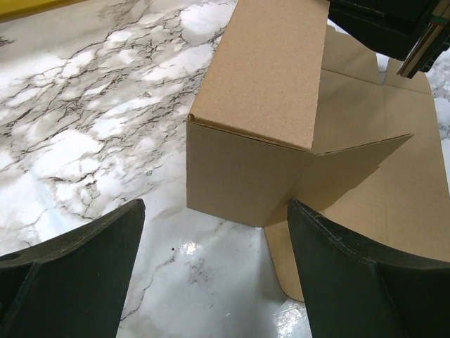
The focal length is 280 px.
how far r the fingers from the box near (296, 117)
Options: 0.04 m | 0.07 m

0.07 m

